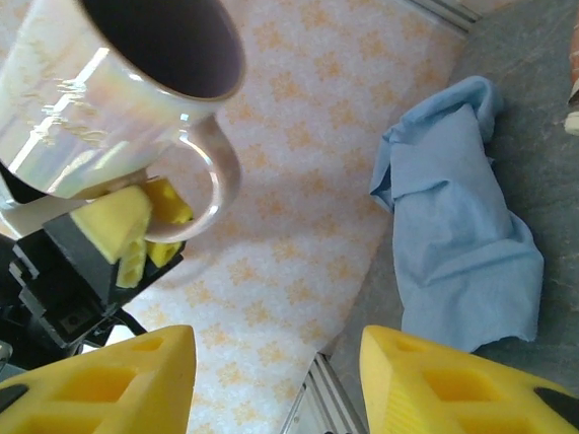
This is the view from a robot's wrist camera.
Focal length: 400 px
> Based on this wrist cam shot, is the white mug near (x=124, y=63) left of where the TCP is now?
Yes.
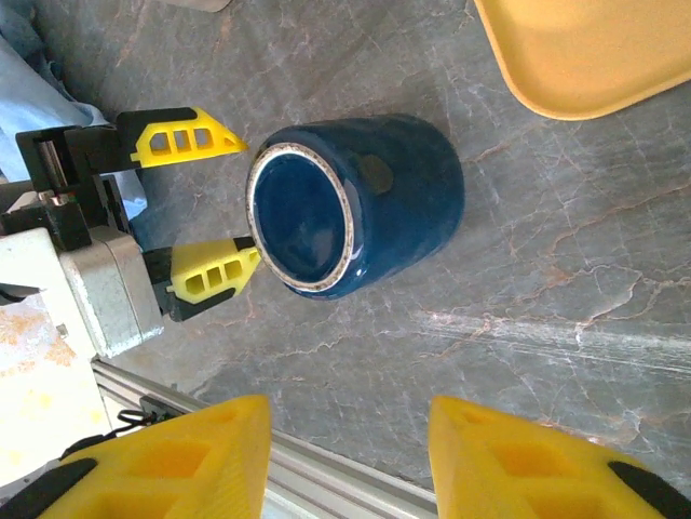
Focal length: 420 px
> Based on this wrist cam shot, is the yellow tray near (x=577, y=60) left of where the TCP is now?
No.
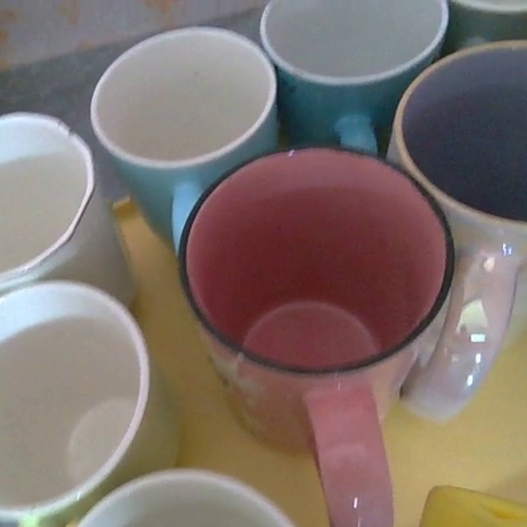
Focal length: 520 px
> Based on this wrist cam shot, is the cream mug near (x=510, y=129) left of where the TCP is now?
No.
